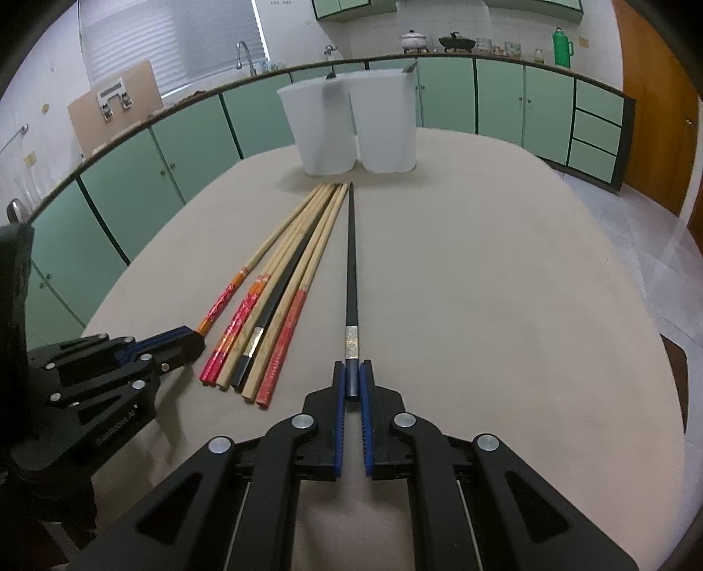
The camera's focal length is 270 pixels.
**Where along the depth axis is the black chopstick at (352, 264), counting from the camera?**
18.1cm.

**please estimate depth for the containers at (322, 128)**
25.4cm.

**From where the camera is, is the spot at pixel (395, 456) the more distant one compared to the spot at pixel (527, 419)? (Y/N)**
N.

**Given the spot at pixel (301, 339) and the spot at pixel (347, 190), return the one farther from the camera.**
The spot at pixel (347, 190).

**farther from camera: the spot at pixel (320, 369) or the spot at pixel (514, 171)?**
The spot at pixel (514, 171).

**The spot at pixel (516, 398) is how far from the camera?**
10.5cm.

**Tell me the distance between the black chopstick at (352, 264) and the containers at (322, 128).**
18.3cm.

